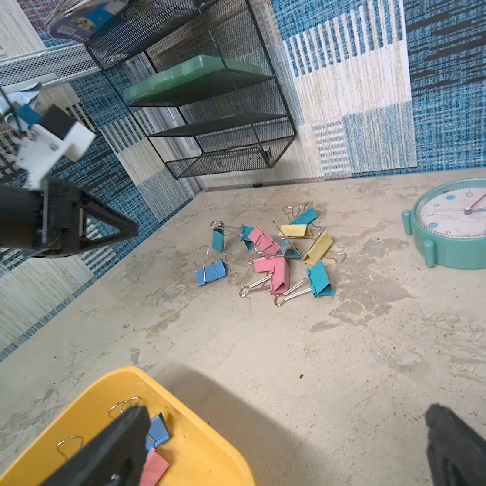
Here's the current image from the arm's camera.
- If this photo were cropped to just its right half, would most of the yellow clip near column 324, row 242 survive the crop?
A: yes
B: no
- A
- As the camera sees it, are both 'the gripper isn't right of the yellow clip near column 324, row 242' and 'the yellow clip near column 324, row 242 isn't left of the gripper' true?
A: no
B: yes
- B
